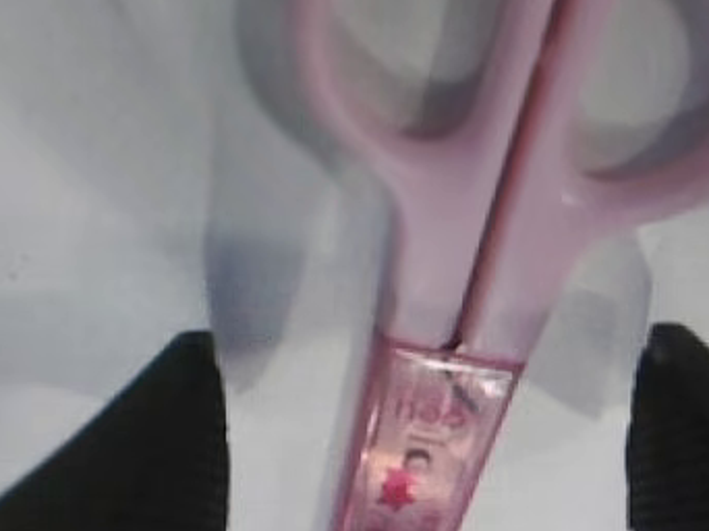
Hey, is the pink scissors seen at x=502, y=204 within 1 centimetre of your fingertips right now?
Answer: no
